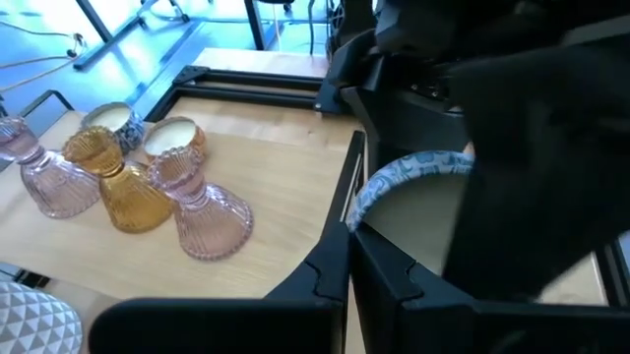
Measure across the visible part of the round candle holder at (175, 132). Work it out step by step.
True size ~ 6.4 cm
Edge pixels: (143, 139), (204, 137)
Apparent size = sqrt((204 - 143)**2 + (139 - 137)**2) = 61 px
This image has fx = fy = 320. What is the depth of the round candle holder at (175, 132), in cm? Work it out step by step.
Depth = focal length * true size / apparent size = 320 * 6.4 / 61 = 33.6 cm
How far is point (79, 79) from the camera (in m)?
2.33
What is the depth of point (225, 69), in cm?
71.0
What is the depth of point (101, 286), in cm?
27.4
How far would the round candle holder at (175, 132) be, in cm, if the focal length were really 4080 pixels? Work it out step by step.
Depth = focal length * true size / apparent size = 4080 * 6.4 / 61 = 428.1 cm
